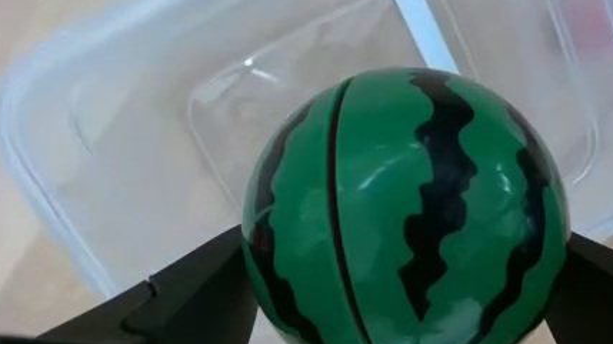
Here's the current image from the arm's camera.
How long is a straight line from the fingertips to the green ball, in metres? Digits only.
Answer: 0.037
